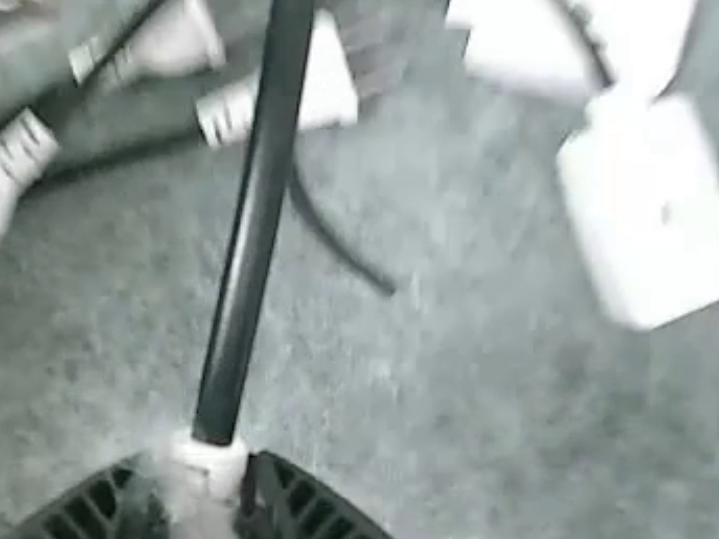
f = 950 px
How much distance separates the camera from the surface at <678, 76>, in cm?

28.1 cm

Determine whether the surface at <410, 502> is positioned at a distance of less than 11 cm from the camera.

no

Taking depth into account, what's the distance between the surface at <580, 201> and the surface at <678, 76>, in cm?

5.0 cm

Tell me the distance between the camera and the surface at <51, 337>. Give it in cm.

25.1 cm

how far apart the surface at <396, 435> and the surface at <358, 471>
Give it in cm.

1.4 cm

